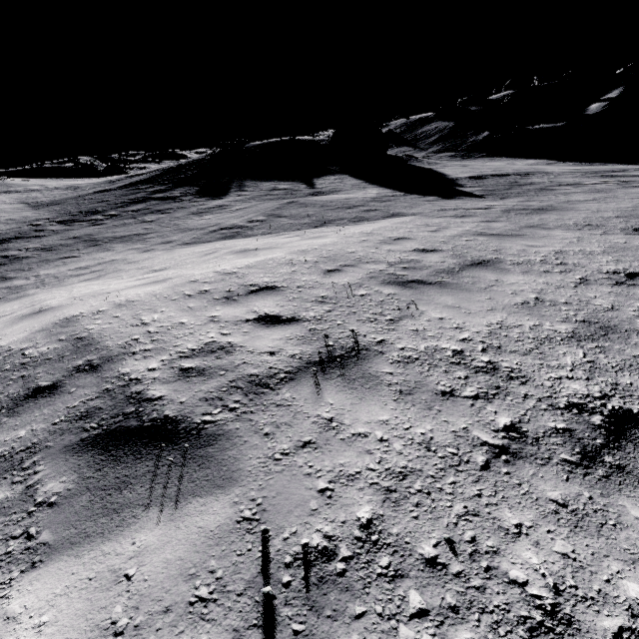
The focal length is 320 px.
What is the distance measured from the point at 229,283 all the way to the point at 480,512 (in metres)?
4.34

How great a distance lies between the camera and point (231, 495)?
1854 mm

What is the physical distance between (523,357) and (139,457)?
345cm

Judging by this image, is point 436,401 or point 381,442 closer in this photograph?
point 381,442

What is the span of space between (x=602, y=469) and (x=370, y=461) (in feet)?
4.80

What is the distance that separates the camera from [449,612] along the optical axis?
1386 millimetres

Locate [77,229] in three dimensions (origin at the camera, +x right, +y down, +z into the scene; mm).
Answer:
(-12303, -4591, 16234)

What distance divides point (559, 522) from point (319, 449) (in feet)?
4.53

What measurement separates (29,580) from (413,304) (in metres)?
4.19

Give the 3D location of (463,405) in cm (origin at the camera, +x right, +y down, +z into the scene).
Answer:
(115, 69, 254)

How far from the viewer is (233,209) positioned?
15.6 meters

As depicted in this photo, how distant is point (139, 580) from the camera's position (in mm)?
1506

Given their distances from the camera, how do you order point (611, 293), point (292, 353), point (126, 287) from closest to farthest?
point (292, 353) < point (611, 293) < point (126, 287)

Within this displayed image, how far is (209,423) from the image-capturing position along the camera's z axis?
7.72 ft

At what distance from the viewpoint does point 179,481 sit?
6.54 feet

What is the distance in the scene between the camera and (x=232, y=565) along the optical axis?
1551 millimetres

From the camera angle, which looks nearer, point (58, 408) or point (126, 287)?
point (58, 408)

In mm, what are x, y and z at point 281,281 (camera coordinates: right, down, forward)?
(-617, -617, 5129)

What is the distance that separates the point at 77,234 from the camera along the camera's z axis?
1526 cm

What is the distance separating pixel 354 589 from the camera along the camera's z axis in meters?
1.46

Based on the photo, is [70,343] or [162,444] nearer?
[162,444]

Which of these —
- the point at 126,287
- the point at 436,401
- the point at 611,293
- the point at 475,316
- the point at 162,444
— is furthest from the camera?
the point at 126,287

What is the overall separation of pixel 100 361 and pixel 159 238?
10800 mm
